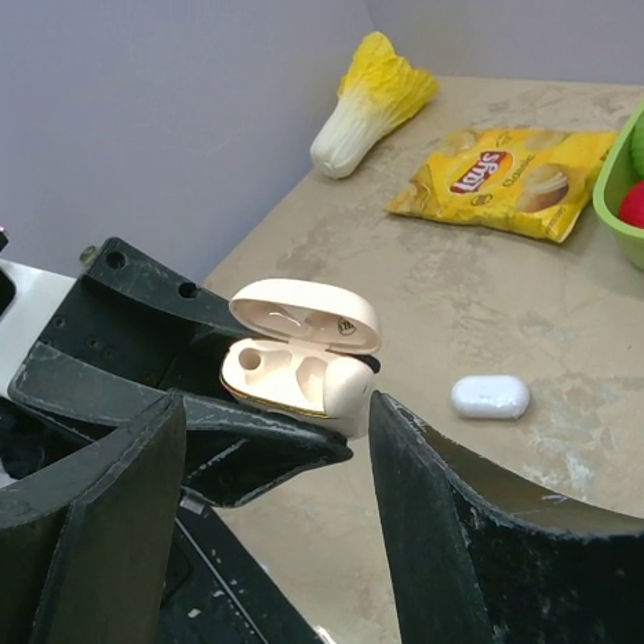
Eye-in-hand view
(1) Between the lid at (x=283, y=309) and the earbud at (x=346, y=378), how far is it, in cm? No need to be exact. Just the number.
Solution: 3
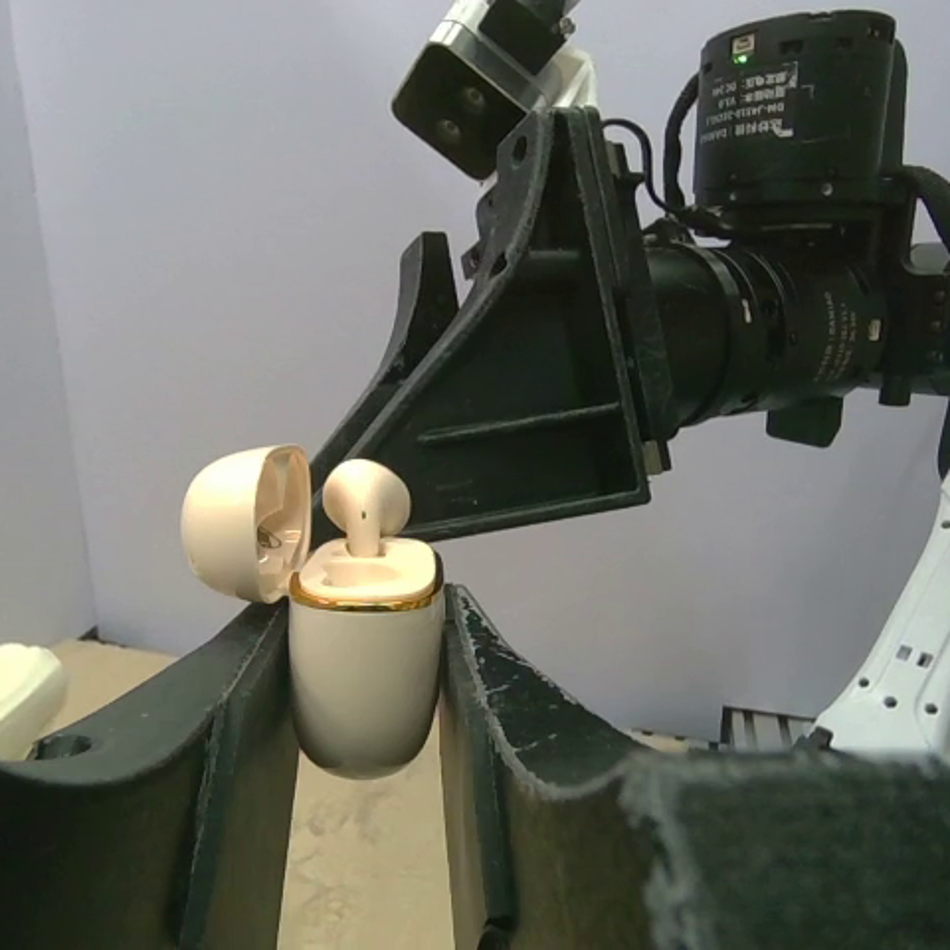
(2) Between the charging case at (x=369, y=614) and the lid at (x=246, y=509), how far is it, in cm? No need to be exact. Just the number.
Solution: 2
